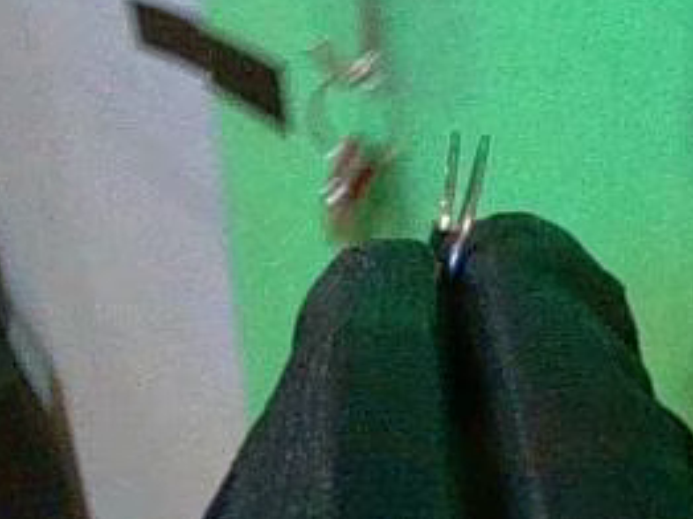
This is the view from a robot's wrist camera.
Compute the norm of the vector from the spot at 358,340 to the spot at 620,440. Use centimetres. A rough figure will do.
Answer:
approx. 2 centimetres
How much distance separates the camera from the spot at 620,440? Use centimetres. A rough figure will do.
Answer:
approx. 7 centimetres
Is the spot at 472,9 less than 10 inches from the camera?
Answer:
yep
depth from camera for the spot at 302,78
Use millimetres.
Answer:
approx. 231 millimetres
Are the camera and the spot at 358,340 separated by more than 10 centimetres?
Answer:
nope
